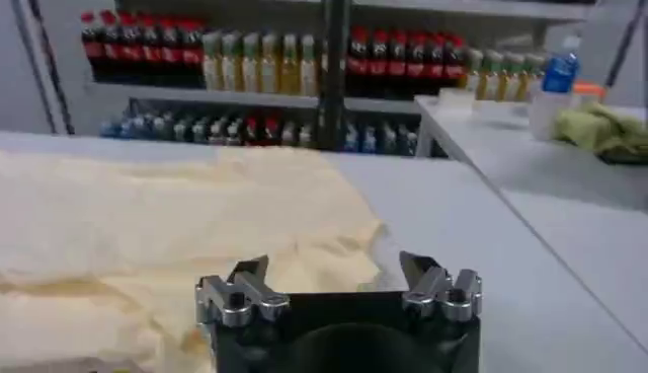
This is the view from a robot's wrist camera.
distance between the spot at pixel (360,100) and the shirt at (152,223) (m):
1.005
the shirt at (152,223) z-depth (m):
0.360
farther from viewpoint the spot at pixel (360,100) vs the spot at pixel (31,206):
spot at pixel (360,100)
depth of the spot at pixel (253,159) (m):
0.531
the spot at pixel (9,262) observed depth (m):
0.293
the spot at pixel (181,298) z-depth (m):
0.269
viewer distance to the spot at pixel (106,187) (m):
0.424
real distance the spot at pixel (285,181) to the spot at pixel (181,298) (m):
0.231
